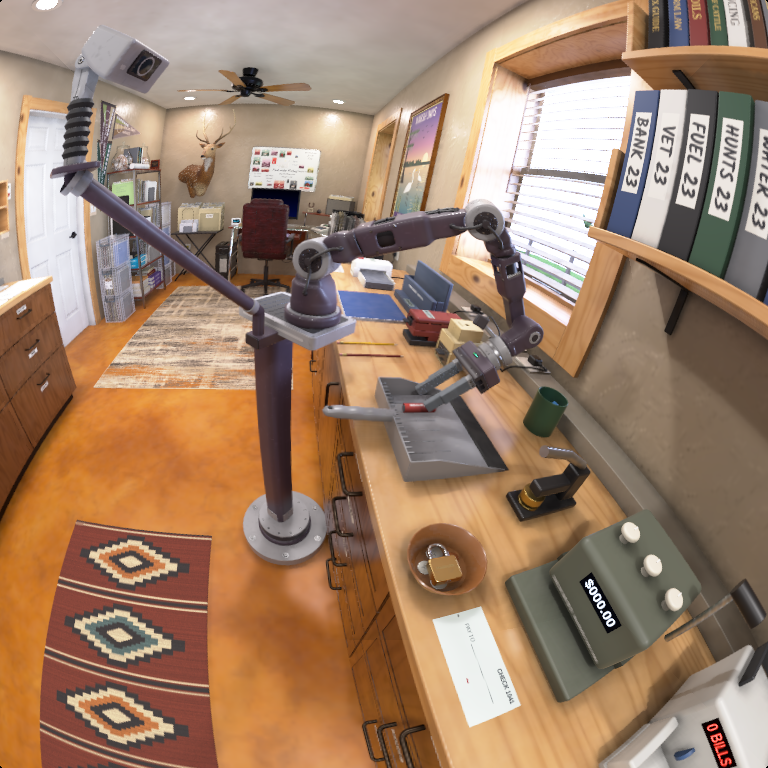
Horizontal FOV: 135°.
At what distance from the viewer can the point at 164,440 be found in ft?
4.91

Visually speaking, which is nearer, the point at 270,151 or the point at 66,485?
the point at 66,485

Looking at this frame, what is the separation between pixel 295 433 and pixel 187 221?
3436mm

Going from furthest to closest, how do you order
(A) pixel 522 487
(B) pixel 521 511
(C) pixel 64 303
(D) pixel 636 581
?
1. (C) pixel 64 303
2. (A) pixel 522 487
3. (B) pixel 521 511
4. (D) pixel 636 581

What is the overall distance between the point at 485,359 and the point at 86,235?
3439 mm

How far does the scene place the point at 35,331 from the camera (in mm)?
1034

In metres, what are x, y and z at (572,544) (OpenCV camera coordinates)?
(0.318, 0.271, 0.441)

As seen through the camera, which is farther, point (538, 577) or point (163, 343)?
point (163, 343)

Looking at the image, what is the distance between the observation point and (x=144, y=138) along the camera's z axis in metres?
2.33

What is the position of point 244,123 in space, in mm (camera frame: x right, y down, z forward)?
(-1797, -3356, 2989)

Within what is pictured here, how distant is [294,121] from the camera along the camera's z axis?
3145 mm

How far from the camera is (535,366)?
0.88 meters

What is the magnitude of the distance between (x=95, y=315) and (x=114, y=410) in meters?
1.62

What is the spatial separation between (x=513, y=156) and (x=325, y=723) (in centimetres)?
237.8

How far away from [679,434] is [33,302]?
261.4 centimetres

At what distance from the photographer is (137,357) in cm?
205.4

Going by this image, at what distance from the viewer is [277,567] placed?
110.5 centimetres

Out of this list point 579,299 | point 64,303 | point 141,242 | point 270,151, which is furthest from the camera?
point 270,151

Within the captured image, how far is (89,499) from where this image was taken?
104.4 centimetres

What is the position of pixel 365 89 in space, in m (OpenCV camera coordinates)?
(-0.185, -2.944, 2.322)

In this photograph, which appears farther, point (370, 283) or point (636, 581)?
point (370, 283)

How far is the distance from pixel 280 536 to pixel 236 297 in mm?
959

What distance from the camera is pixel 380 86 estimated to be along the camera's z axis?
2.19 metres
